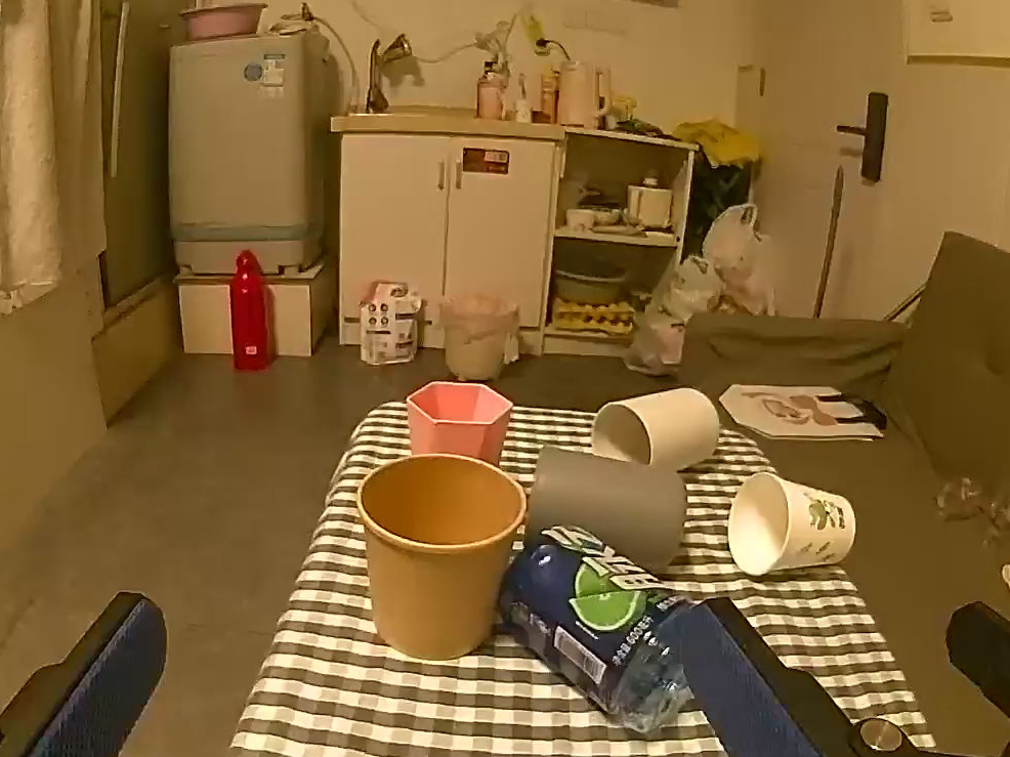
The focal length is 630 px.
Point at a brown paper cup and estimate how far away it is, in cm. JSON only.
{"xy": [440, 569], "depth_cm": 29.6}
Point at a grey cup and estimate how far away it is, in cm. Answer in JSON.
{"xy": [609, 505], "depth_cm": 38.3}
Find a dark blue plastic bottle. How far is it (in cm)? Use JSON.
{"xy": [599, 633], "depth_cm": 28.2}
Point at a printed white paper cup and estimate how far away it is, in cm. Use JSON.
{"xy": [791, 522], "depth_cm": 36.1}
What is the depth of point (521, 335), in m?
2.15
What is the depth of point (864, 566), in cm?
68.8
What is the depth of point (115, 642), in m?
0.09
